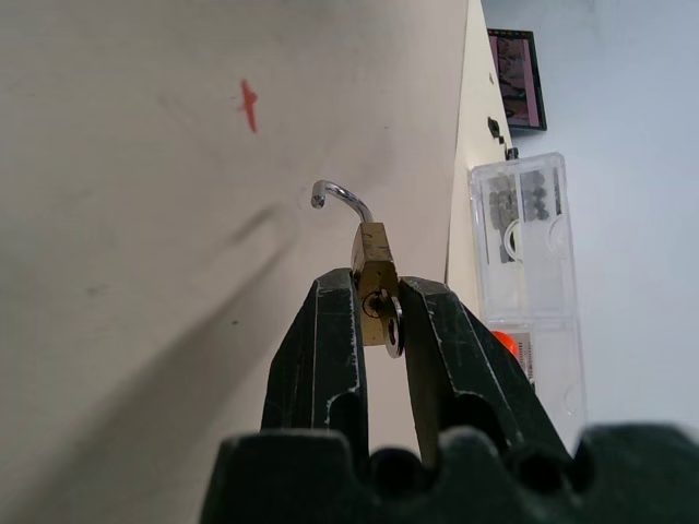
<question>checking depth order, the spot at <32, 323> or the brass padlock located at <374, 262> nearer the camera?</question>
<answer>Closer: the spot at <32, 323></answer>
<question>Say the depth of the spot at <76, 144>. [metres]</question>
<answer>Estimated at 0.080 m.</answer>
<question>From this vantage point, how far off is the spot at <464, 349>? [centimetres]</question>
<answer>7.0 cm or so.</answer>
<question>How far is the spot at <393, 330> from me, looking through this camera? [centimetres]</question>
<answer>Roughly 10.0 cm from the viewpoint.</answer>
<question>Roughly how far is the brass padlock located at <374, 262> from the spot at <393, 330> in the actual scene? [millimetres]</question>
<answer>Around 17 mm, point to point.</answer>
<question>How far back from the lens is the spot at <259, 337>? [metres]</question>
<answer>0.119 m or so.</answer>
